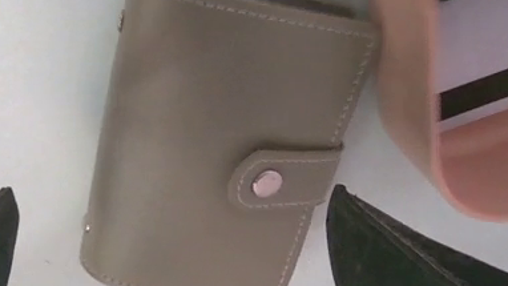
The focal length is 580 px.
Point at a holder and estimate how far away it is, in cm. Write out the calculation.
Position in the image: (226, 170)
Endpoints: (104, 122), (337, 165)
Size in pixels = √((337 - 104)² + (165 - 122)²) = 237 px
Actual size ≈ 7.4 cm
Depth = focal length · actual size / size in pixels = 580 · 7.4 / 237 = 18.1 cm
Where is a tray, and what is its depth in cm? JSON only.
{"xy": [403, 71], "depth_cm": 17.0}
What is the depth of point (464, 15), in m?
0.189
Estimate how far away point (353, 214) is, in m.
0.127
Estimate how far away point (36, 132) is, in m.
0.190
